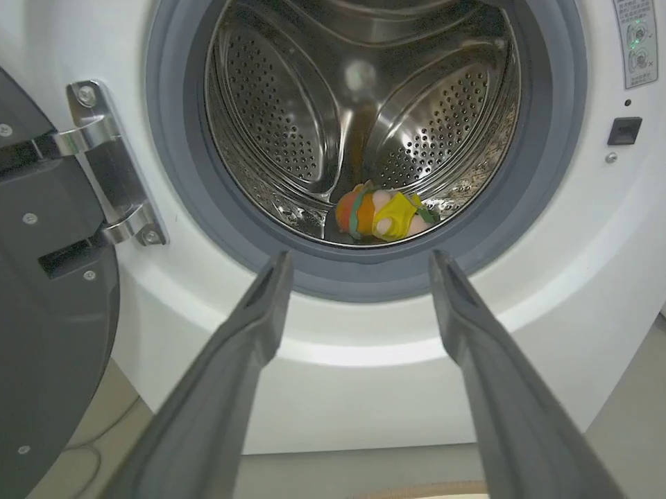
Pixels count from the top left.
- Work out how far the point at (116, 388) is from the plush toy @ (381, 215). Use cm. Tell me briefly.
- ~61.7 cm
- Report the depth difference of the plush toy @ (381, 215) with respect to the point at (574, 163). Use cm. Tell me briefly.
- 27.7 cm.
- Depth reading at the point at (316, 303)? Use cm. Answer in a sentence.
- I'd say 37.3 cm.
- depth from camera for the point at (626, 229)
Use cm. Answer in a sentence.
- The depth is 27.5 cm.
